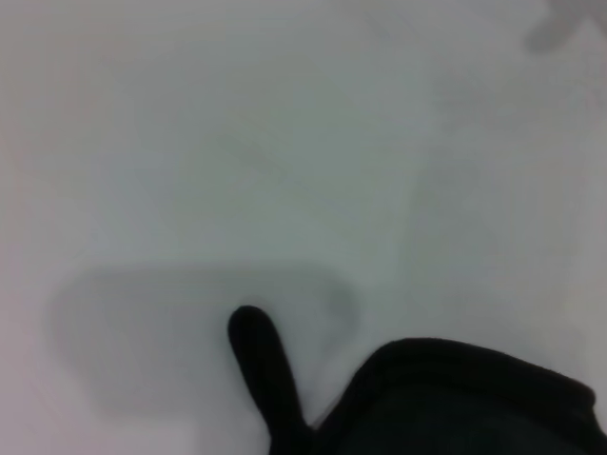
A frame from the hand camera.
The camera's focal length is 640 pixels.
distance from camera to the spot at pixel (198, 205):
9.4 in
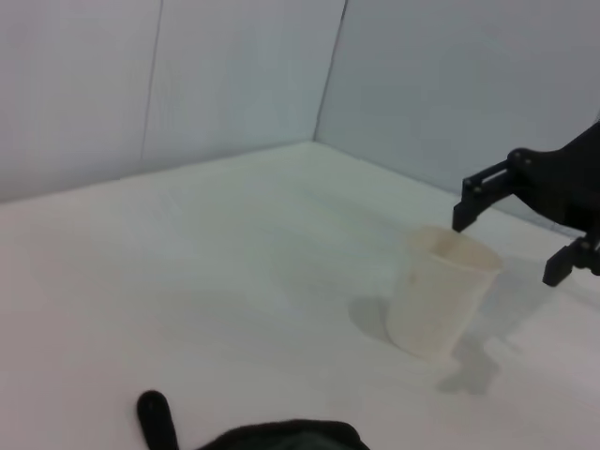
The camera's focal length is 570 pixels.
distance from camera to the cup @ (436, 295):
15.8 in
